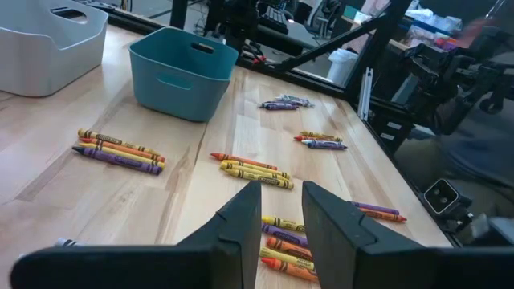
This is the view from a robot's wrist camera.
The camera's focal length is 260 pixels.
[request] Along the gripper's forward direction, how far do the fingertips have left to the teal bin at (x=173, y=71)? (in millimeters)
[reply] 254 mm.
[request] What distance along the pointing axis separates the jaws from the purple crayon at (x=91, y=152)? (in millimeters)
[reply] 157 mm.
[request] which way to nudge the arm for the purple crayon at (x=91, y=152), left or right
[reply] Left.
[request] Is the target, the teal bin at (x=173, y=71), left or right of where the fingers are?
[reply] Left.
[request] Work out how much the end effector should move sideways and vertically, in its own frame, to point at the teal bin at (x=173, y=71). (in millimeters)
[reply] Left 122 mm, up 33 mm.
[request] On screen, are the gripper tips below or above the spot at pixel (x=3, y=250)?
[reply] Above.
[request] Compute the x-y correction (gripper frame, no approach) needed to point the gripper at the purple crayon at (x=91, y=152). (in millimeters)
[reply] Left 188 mm, down 44 mm.
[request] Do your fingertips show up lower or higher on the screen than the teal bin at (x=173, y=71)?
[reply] Lower.
